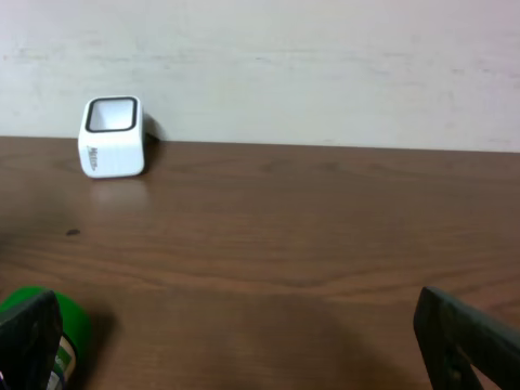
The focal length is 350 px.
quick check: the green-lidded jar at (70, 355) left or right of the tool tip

left

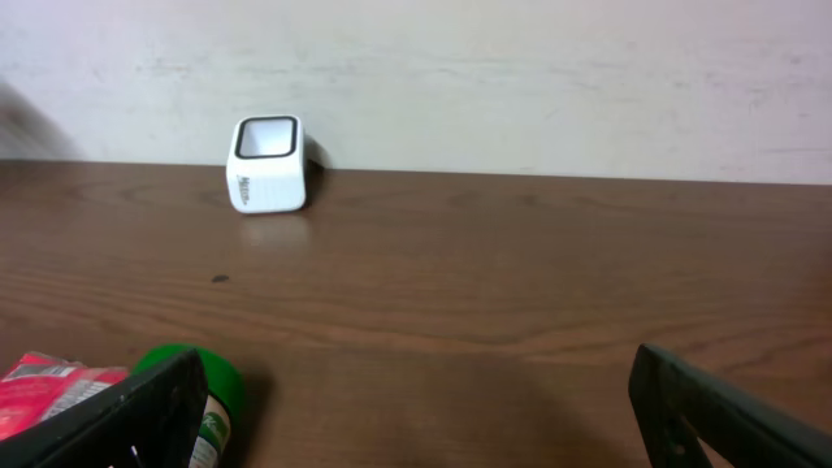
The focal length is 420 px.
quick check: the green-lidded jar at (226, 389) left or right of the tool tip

left

